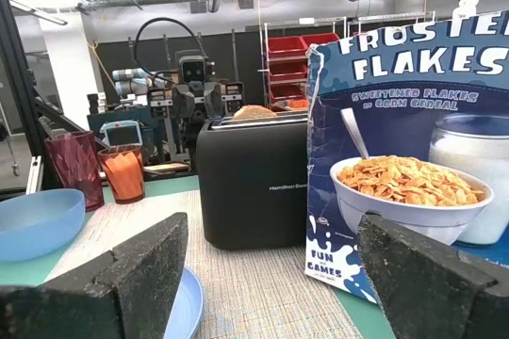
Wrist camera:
how far r the fingers from the metal spoon
Use centimeters.
Answer:
Distance is 23.3 centimeters.
In the wrist camera image, does the gripper need to move up or down to point straight at the light-blue plate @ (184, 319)?
Answer:
Needs to go down.
How far are you from the toaster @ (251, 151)? Measure from the fingertips. Use centimeters.
Answer:
26.9 centimeters.
